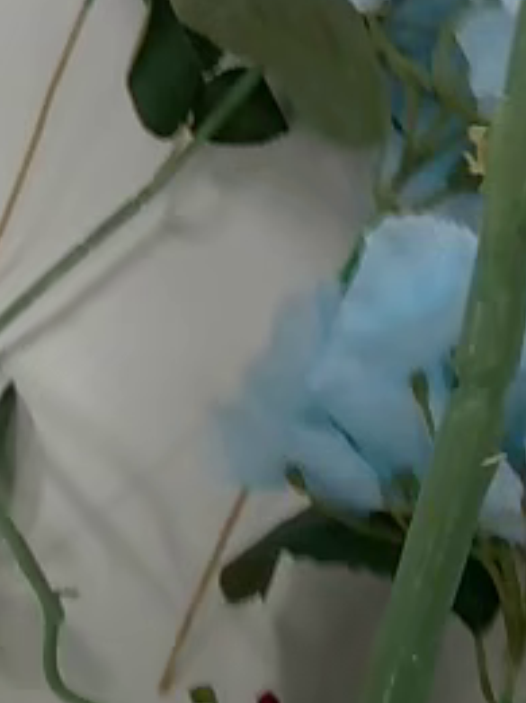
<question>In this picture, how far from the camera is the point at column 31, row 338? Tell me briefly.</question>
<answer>About 46.1 centimeters from the camera.</answer>
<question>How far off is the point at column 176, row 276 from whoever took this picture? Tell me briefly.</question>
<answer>The camera is 42.1 centimeters from the point at column 176, row 276.</answer>
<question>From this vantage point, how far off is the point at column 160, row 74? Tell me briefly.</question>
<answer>Its depth is about 39.9 centimeters.</answer>
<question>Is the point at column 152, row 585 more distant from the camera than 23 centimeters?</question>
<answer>yes</answer>
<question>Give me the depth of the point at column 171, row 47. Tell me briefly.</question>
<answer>That's 39.3 centimeters.</answer>
